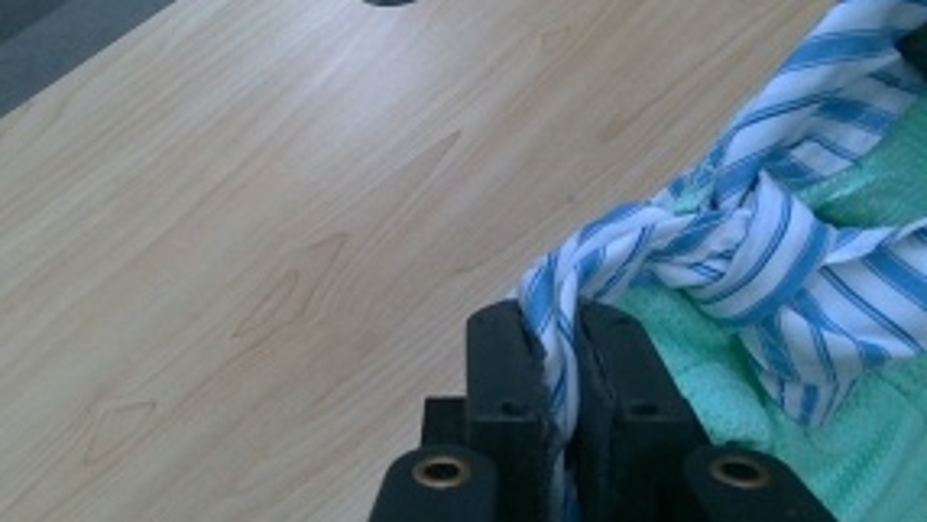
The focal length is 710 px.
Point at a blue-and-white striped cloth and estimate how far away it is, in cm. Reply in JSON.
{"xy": [837, 299], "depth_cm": 10.7}
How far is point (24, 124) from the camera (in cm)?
34.1
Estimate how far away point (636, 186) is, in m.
0.295
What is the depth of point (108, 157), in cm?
32.6
